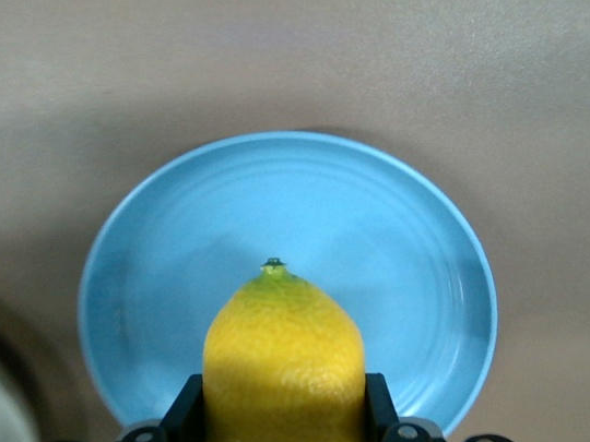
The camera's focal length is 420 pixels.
Please compute the straight-line distance between the blue plate near 421,267 and the yellow lemon near 284,389. Give it in centimetres. Number only.
=> 10.7
Depth reading at point 301,417 in centimetres? Number only.
=> 12.3
Okay, the blue plate near 421,267 versus point 331,437: which one's closer to the camera?
=> point 331,437
Give the 3D distance separating point 183,119 and point 331,437. Give it in centimetres. Number only.
=> 15.3
